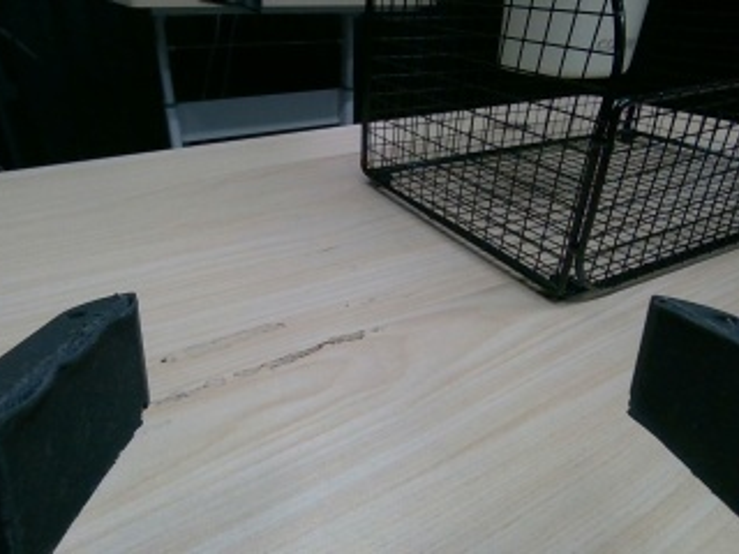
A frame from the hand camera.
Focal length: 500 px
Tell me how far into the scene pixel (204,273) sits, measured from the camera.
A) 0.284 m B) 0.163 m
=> A
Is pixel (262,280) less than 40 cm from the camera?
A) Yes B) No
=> A
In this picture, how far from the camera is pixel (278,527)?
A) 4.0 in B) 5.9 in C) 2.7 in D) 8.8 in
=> B
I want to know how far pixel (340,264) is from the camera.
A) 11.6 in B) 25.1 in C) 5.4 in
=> A
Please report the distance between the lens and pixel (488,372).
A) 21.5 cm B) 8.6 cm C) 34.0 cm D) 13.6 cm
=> A
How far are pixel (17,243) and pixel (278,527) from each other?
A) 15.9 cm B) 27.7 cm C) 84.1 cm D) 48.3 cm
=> B
